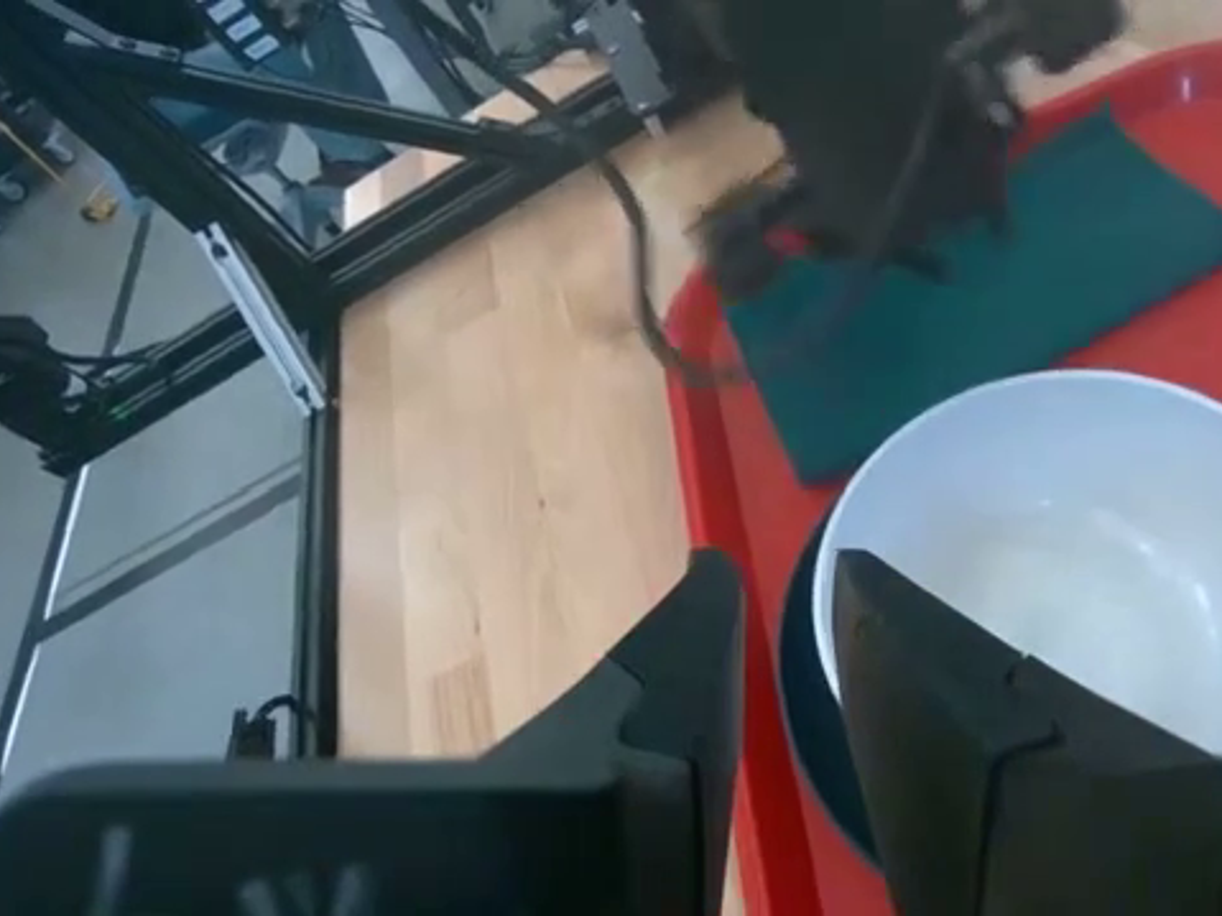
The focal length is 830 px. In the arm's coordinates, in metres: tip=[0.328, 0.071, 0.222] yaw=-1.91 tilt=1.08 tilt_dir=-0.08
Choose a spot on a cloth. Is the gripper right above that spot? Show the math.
Cloth: pixel (1116, 238)
Spot straight below the gripper: (1045, 892)
Gap right in the image ≈ 0.099 m
Gap up in the image ≈ 0.272 m
Image right, in the arm's axes = (cos(yaw), sin(yaw)) = (cos(-1.91), sin(-1.91)) = (-0.333, -0.943)
Image up, in the arm's axes = (-sin(yaw), cos(yaw)) = (0.943, -0.333)
Move = gap right * image right + gap up * image up = 0.099 * (-0.333, -0.943) + 0.272 * (0.943, -0.333) = (0.224, -0.184) m
New position = tip + move = (0.328, 0.071) + (0.224, -0.184) = (0.552, -0.113) m
Distance to move = sqrt(0.224^2 + (-0.184)^2) = 0.290 m
Lined up (within 0.02 m)? 0.290 >= 0.02, so no
